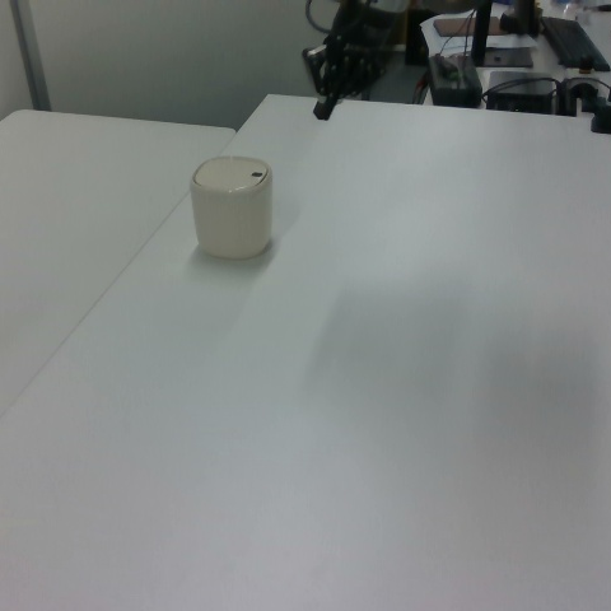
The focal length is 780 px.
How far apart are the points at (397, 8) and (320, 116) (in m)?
0.19
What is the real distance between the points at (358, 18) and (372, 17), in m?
0.02
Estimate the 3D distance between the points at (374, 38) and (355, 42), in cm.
2.5
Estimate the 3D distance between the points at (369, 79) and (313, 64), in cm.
9.9
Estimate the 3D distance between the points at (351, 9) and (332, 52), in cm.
6.2
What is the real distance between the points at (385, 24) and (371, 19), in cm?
2.2
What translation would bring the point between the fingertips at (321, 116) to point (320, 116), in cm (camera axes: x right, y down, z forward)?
-0.3, 0.3, -1.0
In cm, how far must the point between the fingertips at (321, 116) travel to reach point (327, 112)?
1.4
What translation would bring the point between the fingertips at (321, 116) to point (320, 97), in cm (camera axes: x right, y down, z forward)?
-0.5, -2.1, -2.4
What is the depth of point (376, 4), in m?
0.96
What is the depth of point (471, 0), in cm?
84.6
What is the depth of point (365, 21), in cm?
98.7
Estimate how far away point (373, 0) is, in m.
0.96
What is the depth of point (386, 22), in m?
0.99
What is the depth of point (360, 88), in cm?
109.0
